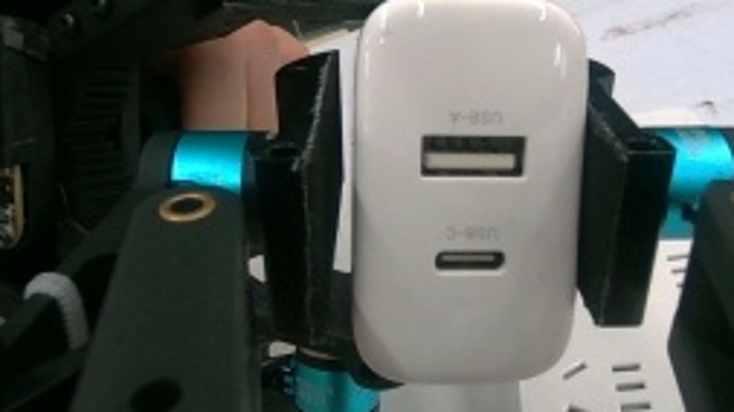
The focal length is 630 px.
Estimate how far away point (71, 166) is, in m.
0.13
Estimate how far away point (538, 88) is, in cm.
8.7
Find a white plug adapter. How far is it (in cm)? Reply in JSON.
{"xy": [471, 73], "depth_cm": 8.5}
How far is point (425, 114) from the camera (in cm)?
8.5
